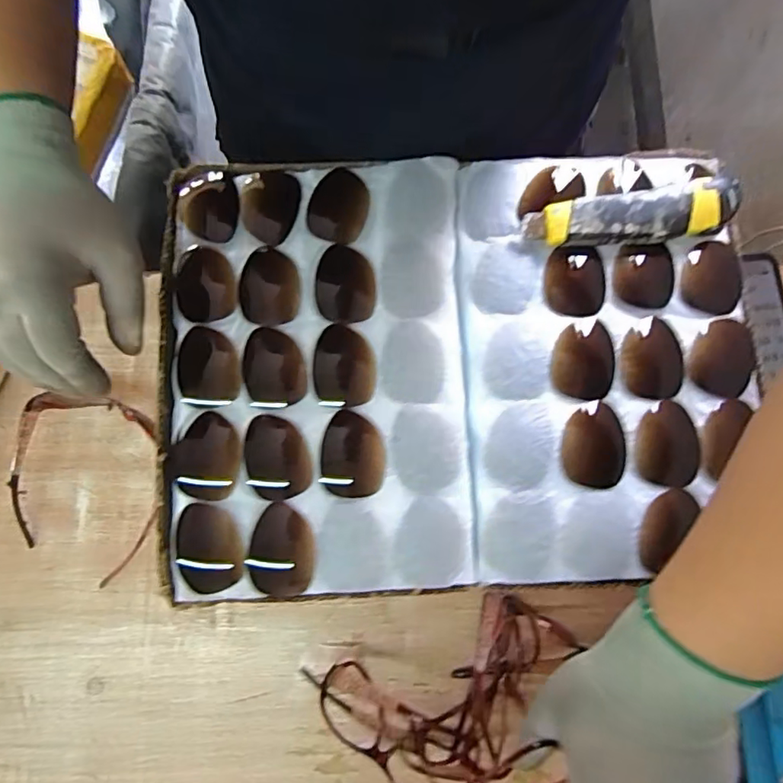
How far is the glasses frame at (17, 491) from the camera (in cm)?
48.1
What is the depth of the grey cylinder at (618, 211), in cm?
40.4
